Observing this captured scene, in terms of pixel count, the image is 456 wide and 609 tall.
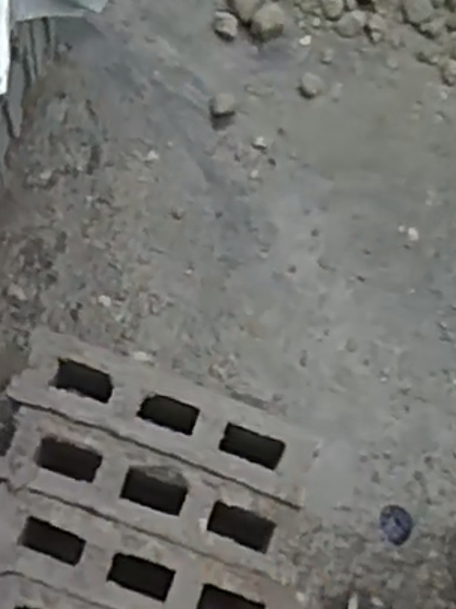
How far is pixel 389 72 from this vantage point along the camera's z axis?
167.5 centimetres

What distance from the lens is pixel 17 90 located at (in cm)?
134.6

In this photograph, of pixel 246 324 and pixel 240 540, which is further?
pixel 246 324

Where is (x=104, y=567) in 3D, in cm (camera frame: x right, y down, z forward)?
(-15.3, 32.4, 105.2)

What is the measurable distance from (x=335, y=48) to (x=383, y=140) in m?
0.201

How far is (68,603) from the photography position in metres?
1.038

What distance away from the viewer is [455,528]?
1388 millimetres

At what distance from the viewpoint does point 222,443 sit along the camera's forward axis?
1.118m

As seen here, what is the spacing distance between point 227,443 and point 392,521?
1.361 feet

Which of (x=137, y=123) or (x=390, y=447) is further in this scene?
(x=137, y=123)

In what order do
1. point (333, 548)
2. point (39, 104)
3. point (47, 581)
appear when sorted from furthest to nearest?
point (39, 104) > point (333, 548) > point (47, 581)

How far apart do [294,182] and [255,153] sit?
0.089 meters

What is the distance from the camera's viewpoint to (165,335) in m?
1.433

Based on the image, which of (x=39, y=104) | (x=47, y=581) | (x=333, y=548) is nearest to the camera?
(x=47, y=581)

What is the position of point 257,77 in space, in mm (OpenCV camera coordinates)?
(53, -422, 1626)

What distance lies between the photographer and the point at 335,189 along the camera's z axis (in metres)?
1.584

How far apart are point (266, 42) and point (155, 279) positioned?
0.524 metres

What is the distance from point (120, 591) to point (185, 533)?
0.106m

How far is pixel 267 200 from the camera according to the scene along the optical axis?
60.91 inches

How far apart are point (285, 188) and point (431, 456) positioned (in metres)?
0.527

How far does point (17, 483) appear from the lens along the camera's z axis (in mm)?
1065

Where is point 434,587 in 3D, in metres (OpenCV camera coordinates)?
(0.323, 0.445, 1.372)

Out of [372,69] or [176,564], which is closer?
[176,564]
